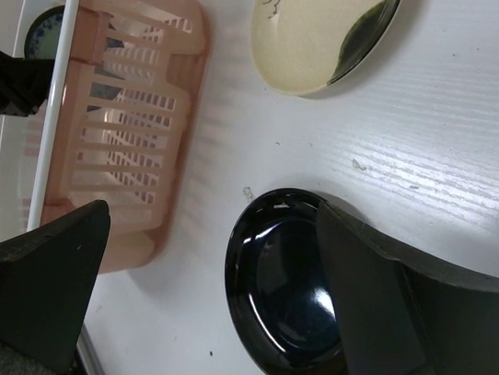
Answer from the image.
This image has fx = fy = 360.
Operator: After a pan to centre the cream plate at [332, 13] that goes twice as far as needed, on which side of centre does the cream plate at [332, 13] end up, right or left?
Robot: Left.
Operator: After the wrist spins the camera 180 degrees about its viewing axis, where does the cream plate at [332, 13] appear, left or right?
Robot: Left.
